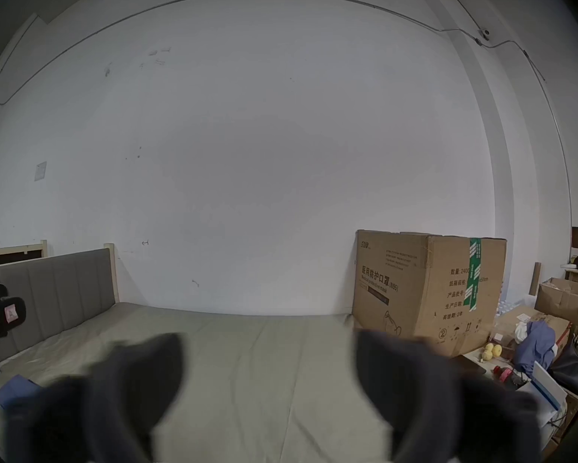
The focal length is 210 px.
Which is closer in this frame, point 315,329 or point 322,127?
point 315,329

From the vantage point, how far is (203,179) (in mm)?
1106

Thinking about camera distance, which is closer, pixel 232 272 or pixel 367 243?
pixel 367 243

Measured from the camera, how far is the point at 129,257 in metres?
1.07

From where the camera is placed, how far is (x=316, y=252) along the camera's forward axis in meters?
1.17

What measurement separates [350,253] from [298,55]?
1.34 metres

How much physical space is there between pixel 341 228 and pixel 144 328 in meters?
1.17

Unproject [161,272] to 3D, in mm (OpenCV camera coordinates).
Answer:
(-756, 243, 1096)

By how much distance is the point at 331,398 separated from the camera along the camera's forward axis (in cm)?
49.8

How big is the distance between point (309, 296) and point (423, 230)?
2.825ft

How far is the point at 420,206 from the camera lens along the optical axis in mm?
1220

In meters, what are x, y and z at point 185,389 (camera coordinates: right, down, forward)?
(-0.304, 0.481, 0.472)

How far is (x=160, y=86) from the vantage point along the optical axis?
105.6 cm

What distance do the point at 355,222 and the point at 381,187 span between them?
278mm

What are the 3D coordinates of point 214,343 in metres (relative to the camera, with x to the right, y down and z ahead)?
(-0.309, 0.474, 0.774)

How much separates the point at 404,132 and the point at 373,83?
40.2 centimetres

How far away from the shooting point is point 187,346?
723 millimetres

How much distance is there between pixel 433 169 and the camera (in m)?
1.22

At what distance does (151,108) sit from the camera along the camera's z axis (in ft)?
3.47

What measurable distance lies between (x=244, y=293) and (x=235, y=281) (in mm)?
86

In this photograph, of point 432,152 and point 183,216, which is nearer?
point 183,216
